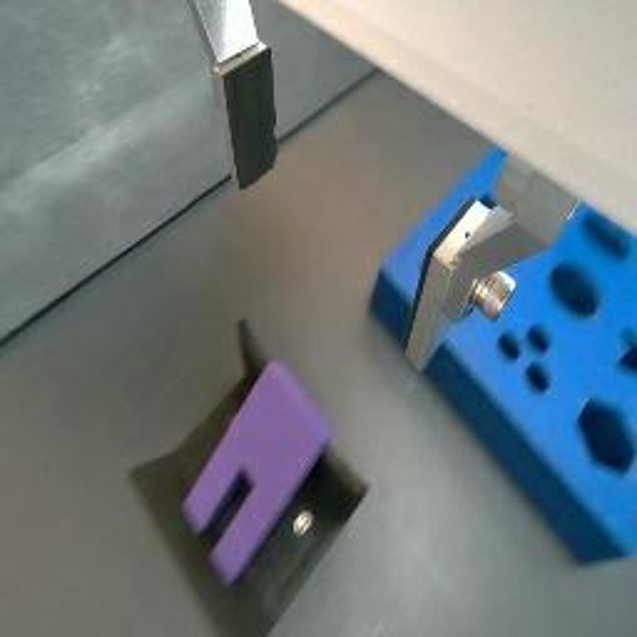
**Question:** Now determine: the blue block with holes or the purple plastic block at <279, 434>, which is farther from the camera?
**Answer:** The blue block with holes.

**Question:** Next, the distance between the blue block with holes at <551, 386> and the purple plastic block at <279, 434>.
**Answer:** 21.0 cm.

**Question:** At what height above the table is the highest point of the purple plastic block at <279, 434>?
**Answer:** 8.1 cm.

